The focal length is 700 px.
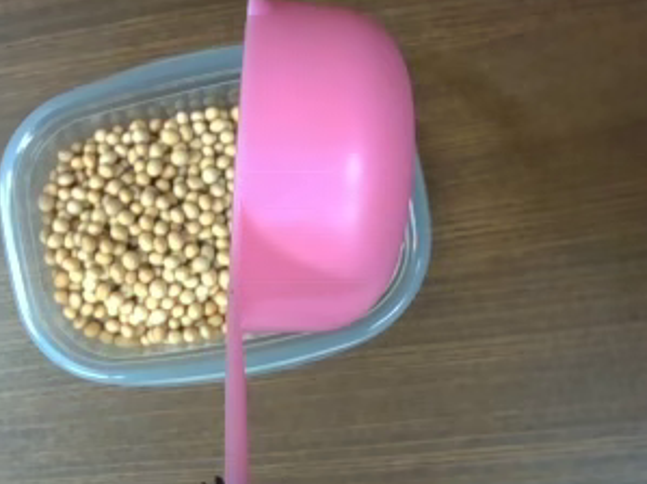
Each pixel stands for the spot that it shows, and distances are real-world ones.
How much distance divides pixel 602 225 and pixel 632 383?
0.239 ft

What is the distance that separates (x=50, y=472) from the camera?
12.98 inches

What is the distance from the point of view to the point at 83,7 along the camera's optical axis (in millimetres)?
335

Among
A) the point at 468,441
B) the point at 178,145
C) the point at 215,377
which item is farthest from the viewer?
the point at 468,441

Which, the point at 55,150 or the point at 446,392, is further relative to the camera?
the point at 446,392

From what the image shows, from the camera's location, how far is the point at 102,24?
33.5 centimetres

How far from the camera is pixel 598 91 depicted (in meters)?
0.336

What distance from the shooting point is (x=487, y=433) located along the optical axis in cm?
33.2

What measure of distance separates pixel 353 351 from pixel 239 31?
161 mm

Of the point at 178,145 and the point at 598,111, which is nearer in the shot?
the point at 178,145

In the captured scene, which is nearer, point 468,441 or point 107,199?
point 107,199

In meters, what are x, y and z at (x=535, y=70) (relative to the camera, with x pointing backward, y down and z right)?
(-0.336, -0.078, 0.095)

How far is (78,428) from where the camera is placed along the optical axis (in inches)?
13.00

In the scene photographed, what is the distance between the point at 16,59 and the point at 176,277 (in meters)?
0.153

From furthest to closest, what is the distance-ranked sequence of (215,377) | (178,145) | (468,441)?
(468,441), (178,145), (215,377)

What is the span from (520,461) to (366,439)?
0.070 metres

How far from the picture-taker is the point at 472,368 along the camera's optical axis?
333mm

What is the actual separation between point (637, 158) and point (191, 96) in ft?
0.665

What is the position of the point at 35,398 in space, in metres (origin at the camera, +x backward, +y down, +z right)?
(-0.330, 0.078, -0.143)

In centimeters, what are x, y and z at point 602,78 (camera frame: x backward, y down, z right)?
(-33.6, -7.4, 12.5)

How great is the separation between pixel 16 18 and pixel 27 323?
166 millimetres

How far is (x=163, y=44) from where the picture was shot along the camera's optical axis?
1.098 feet

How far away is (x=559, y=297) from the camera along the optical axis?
0.334 m
